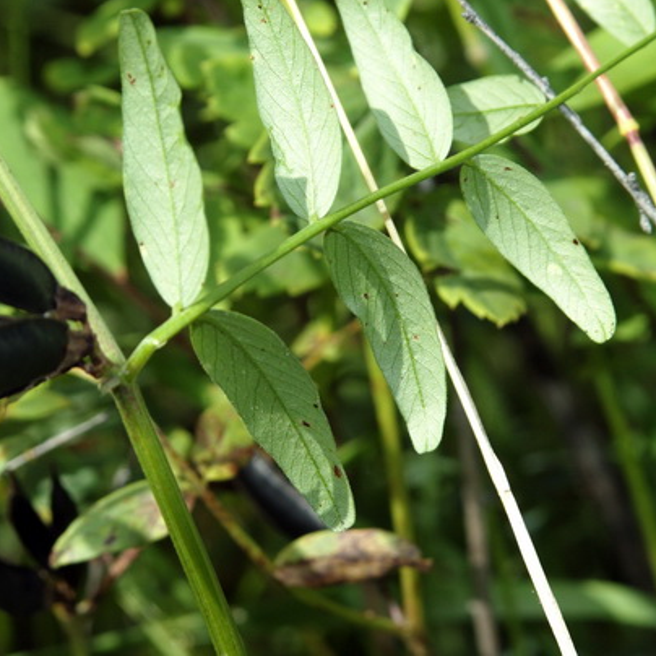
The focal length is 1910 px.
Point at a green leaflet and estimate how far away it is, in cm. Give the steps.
Location: (161, 166)
Opposite edges: (135, 13), (181, 306)
Span in pixels = √((181 - 135)² + (306 - 13)²) = 297 px
True span ≈ 3.1 cm
Depth = focal length · true span / span in pixels = 1910 · 3.1 / 297 = 19.9 cm
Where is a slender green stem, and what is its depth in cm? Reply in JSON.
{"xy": [26, 221], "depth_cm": 19.8}
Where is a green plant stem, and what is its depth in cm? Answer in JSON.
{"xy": [403, 184], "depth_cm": 19.7}
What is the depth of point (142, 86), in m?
0.20
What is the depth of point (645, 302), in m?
0.30
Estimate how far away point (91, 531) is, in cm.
23.2
